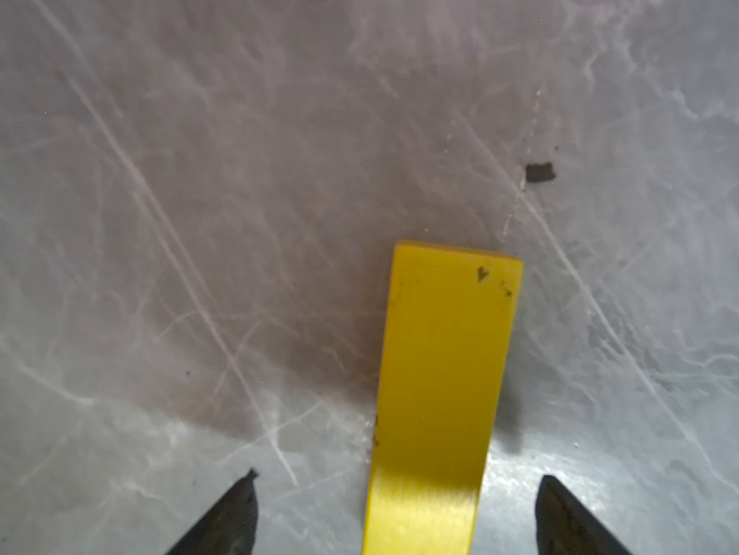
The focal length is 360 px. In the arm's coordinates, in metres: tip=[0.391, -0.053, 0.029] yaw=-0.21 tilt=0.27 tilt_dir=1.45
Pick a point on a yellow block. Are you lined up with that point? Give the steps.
Yellow block: at (443, 401)
Where the gripper would land: (399, 496)
Offset right in the picture ≈ 0.011 m
Offset up in the picture ≈ 0.026 m
Picture right, in the arm's axes = (cos(yaw), sin(yaw)) = (cos(-0.21), sin(-0.21)) = (0.978, -0.208)
Picture up, in the arm's axes = (-sin(yaw), cos(yaw)) = (0.208, 0.978)
Move = offset right * picture right + offset up * picture up = 0.011 * (0.978, -0.208) + 0.026 * (0.208, 0.978) = (0.016, 0.023) m
New position = tip + move = (0.391, -0.053) + (0.016, 0.023) = (0.407, -0.030) m
Length of the move = sqrt(0.016^2 + 0.023^2) = 0.028 m
Lined up (within 0.02 m)? 0.028 >= 0.02, so no
